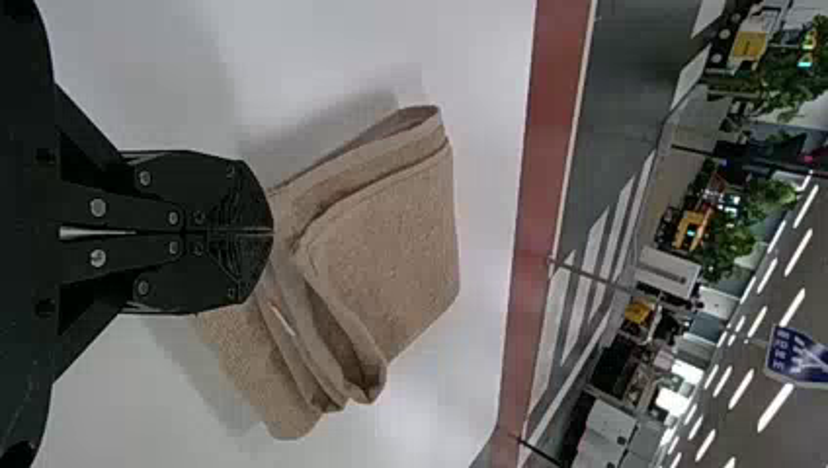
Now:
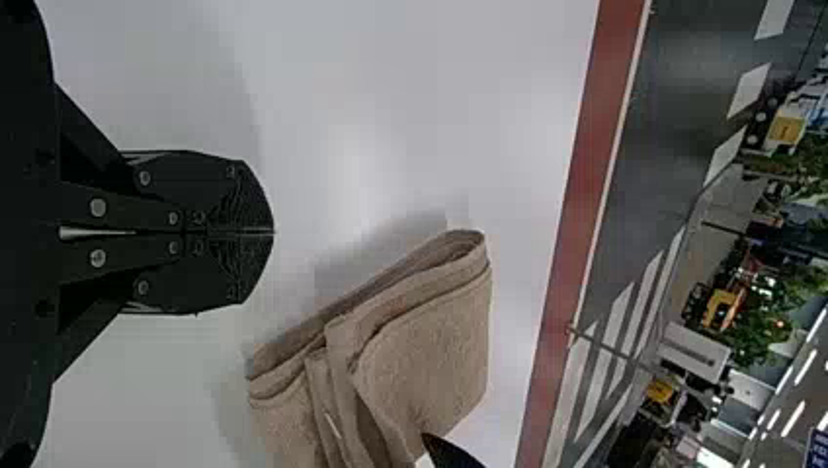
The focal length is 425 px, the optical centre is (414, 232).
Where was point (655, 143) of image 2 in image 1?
[622, 66]
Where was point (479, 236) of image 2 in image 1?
[434, 108]
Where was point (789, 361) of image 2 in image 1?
[753, 272]
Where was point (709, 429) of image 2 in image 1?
[682, 343]
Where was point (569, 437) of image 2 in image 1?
[555, 362]
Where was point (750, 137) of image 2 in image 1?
[714, 56]
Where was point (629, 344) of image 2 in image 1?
[607, 268]
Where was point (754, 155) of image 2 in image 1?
[718, 74]
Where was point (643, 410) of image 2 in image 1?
[622, 331]
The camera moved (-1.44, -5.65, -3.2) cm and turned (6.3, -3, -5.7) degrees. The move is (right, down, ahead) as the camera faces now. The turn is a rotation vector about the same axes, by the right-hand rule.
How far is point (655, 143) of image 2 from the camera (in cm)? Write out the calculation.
Match in image 1: (622, 66)
Lens distortion: small
Corrected for the turn = (622, 66) rotated by (-6.3, 3, 5.7) degrees = (656, 136)
Disparity in y = 136 - 143 = -7 px, too small to triangulate
Depth by eye: about 347.6 cm
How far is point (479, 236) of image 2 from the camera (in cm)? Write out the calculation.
Match in image 1: (434, 108)
Lens distortion: small
Corrected for the turn = (434, 108) rotated by (-6.3, 3, 5.7) degrees = (465, 160)
Disparity in y = 160 - 236 = -76 px
Pixels from centre = 160 - 232 = -72 px
Depth = (focal length * move down - pixels from centre * move ahead) / disparity = (425 * (-5.65) - (-72) * (-3.2)) / (-76) = (-2401.25 - 230.4) / (-76) = -2631.65 / (-76) = 34.6 cm
